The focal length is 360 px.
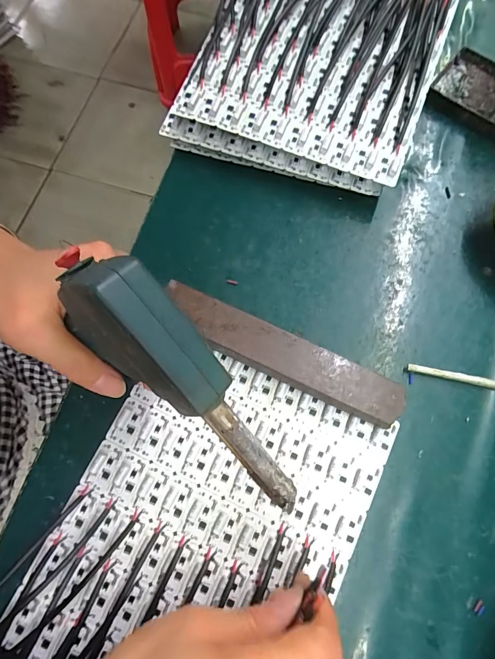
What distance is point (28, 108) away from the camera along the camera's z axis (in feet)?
3.94

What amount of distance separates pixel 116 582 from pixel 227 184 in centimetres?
32.8

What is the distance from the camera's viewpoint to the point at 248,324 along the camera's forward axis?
27.9 cm

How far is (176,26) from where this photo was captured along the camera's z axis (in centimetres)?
128.5

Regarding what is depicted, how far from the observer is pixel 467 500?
24.6cm

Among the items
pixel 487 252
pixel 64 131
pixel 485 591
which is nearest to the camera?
pixel 485 591

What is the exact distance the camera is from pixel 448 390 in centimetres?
26.8

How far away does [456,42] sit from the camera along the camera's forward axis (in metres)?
0.38

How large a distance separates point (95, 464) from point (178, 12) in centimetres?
147.7

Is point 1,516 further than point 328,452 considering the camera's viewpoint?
Yes

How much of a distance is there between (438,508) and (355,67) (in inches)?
14.52

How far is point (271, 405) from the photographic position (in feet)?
0.90

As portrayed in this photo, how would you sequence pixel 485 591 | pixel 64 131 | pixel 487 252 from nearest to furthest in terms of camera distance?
pixel 485 591 < pixel 487 252 < pixel 64 131

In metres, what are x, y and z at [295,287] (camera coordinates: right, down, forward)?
(0.043, -0.033, 0.305)

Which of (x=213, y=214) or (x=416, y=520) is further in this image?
(x=213, y=214)

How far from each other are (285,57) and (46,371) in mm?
376

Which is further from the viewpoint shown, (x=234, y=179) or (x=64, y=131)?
(x=64, y=131)

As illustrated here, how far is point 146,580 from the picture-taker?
0.802 feet

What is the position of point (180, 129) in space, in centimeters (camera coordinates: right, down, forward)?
(-5.6, -17.5, 33.4)

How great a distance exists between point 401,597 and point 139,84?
1.49m

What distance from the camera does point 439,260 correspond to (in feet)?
0.99

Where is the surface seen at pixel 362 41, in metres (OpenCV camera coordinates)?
(0.108, -0.260, 0.333)

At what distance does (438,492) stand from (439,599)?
0.230 feet
